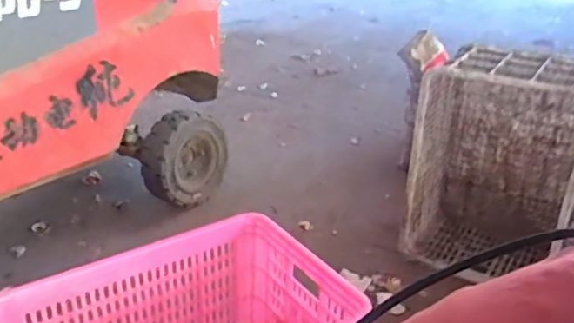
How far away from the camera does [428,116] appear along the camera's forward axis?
145.6 cm

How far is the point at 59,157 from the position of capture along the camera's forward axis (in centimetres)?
138.6

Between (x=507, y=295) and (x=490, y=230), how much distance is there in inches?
58.03

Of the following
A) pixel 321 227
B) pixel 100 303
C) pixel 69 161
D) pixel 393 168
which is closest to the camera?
pixel 100 303

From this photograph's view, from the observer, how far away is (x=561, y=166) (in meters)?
1.480

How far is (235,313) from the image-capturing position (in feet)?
3.995

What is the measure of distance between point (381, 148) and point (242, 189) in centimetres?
69.5

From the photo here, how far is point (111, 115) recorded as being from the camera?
1507 mm

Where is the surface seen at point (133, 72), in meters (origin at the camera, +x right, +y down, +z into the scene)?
(-0.444, -0.258, 1.575)

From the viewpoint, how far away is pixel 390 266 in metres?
1.538

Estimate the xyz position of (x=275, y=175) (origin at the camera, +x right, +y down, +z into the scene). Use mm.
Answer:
(-45, 54, 2092)

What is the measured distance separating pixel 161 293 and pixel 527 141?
103.6 cm

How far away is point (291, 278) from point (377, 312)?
0.822 metres

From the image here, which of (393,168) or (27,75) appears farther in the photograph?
(393,168)

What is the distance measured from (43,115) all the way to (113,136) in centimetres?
23.4

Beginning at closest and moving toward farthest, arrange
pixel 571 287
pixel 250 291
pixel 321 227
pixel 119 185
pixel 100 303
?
pixel 571 287 → pixel 100 303 → pixel 250 291 → pixel 321 227 → pixel 119 185

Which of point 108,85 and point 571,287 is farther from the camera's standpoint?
point 108,85

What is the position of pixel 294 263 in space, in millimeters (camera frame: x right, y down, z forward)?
(14, 194, 1058)

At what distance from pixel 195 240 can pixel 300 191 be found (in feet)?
3.262

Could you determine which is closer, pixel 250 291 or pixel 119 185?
pixel 250 291

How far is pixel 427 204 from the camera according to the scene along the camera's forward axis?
5.508ft

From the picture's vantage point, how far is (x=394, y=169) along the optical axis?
2.227 metres

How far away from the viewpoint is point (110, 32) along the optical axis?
4.912ft
